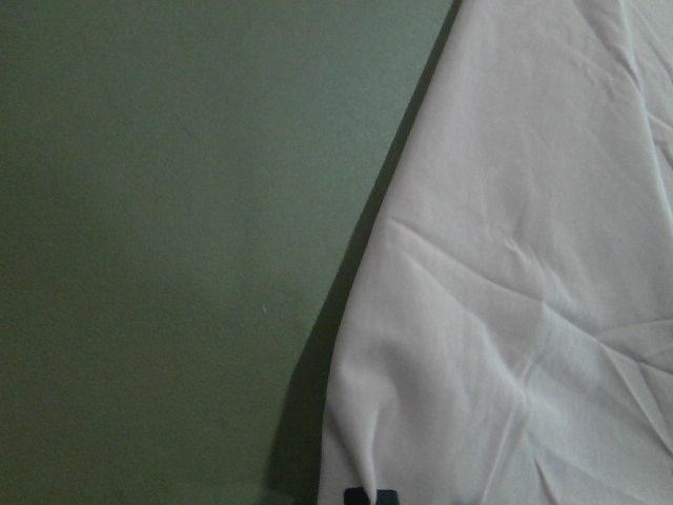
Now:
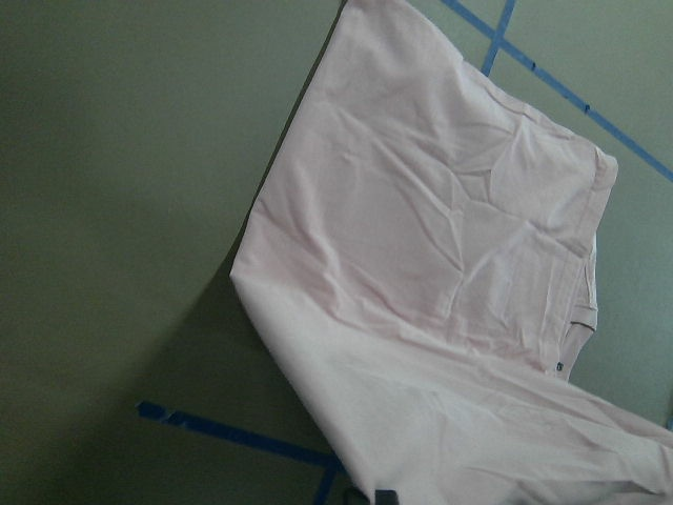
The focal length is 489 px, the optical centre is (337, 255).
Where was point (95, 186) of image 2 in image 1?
[114, 248]
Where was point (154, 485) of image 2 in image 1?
out of view
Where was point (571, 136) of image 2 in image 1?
out of view
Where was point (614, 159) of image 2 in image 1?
out of view
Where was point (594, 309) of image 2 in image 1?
out of view
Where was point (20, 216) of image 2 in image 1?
out of view
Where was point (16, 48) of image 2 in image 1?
out of view
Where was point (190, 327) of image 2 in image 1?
out of view
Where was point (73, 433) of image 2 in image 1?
out of view
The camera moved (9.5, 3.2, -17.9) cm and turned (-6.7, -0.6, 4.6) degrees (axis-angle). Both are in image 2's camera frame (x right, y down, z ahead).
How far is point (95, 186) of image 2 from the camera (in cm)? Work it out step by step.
In image 1: (114, 248)
Lens distortion: small
Corrected for the turn = (114, 248) rotated by (6.7, 0.6, -4.6) degrees = (117, 209)
Disparity in y = 209 - 186 = 23 px
Pixels from centre = 209 - 255 = -46 px
Depth = (focal length × move down - pixels from centre × move ahead) / disparity = (489 × 3.2 - (-46) × (-17.9)) / 23 = (1564.8 - 823.4) / 23 = 741.4 / 23 = 32.2 cm
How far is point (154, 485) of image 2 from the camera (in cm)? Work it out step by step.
In image 1: out of view, so can't triangulate
Estimated depth ≈ 34.3 cm
